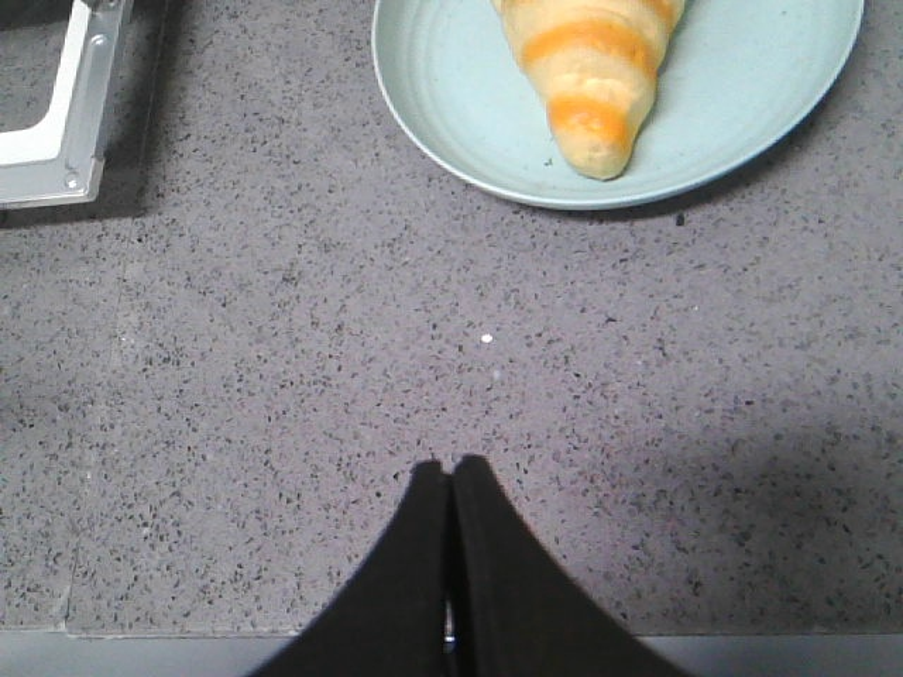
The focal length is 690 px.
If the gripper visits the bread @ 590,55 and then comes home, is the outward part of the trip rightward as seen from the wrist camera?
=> Yes.
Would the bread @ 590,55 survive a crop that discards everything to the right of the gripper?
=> No.
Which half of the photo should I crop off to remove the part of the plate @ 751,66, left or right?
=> Right.
